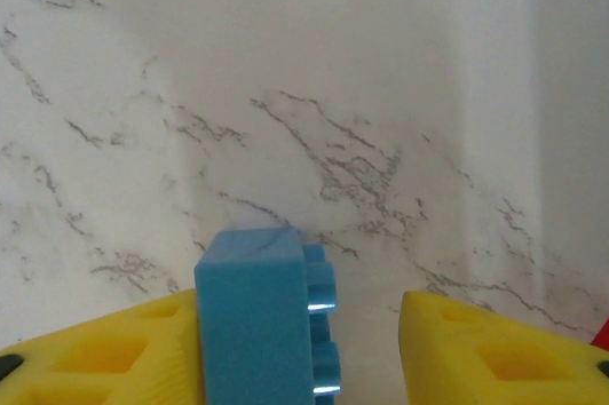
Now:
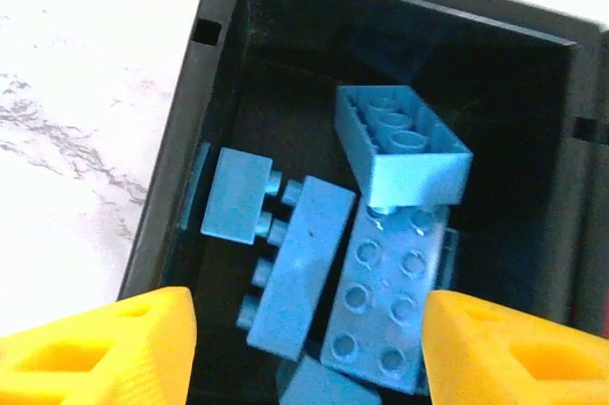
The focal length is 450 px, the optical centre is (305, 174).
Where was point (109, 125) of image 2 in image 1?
out of view
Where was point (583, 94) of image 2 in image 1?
out of view
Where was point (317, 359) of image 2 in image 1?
out of view
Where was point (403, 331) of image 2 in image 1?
out of view
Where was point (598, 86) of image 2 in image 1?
out of view
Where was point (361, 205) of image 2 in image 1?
out of view
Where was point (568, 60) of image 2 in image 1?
out of view
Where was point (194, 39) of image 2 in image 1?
out of view
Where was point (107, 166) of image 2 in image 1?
out of view
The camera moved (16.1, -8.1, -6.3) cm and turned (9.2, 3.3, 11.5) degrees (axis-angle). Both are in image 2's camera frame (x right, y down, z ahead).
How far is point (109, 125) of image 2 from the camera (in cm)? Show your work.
Match in image 1: out of view, so can't triangulate
Estimated depth ~ 19.3 cm
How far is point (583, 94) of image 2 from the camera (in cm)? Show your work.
Match in image 1: out of view, so can't triangulate
Estimated depth ~ 13.1 cm
